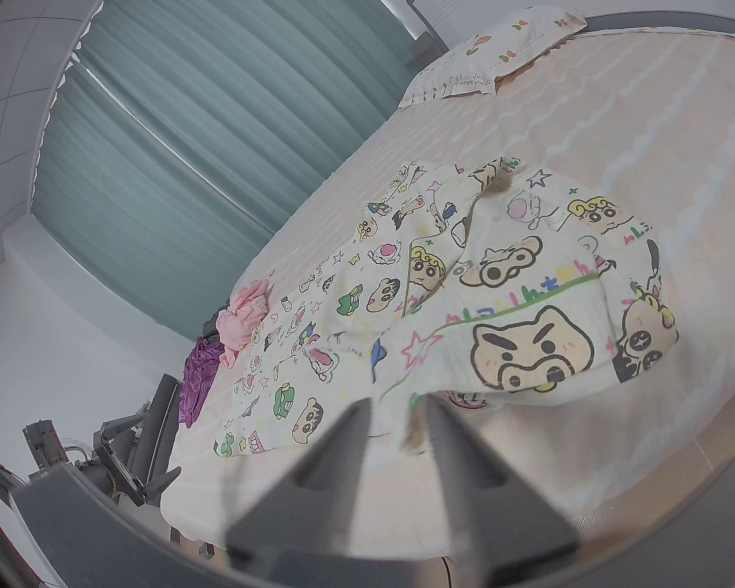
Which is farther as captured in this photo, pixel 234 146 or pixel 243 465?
pixel 234 146

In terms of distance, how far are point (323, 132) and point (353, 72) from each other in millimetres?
438

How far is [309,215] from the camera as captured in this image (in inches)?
37.44

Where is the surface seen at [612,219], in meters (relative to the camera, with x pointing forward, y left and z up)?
(0.114, -0.173, 0.050)

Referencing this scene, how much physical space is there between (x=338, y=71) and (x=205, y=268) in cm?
179.1

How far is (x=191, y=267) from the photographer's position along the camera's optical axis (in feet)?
5.959

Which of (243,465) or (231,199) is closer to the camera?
(243,465)

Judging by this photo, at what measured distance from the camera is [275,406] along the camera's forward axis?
28.7 cm

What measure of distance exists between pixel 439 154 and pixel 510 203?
0.240 m

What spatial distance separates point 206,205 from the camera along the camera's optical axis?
153.7 cm

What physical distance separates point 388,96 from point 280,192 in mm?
987

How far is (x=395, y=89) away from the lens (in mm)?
1256

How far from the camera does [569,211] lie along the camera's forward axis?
0.464 ft

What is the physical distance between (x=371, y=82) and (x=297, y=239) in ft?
4.077

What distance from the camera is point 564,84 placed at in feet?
0.703

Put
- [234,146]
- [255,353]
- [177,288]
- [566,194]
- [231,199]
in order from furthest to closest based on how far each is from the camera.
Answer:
1. [177,288]
2. [231,199]
3. [234,146]
4. [255,353]
5. [566,194]

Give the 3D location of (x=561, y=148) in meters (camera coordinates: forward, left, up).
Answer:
(0.176, -0.200, 0.150)

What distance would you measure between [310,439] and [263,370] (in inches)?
8.89

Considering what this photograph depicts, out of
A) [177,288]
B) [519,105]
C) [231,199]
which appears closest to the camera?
[519,105]

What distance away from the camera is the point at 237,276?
6.335 feet

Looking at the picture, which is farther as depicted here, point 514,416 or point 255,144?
point 255,144

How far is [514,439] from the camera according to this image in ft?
0.357

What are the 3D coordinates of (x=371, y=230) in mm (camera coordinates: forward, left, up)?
(380, -6, 101)
